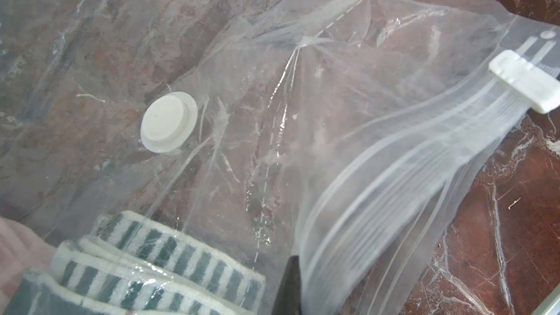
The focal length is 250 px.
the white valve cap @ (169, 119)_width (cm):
4
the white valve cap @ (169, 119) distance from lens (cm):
23
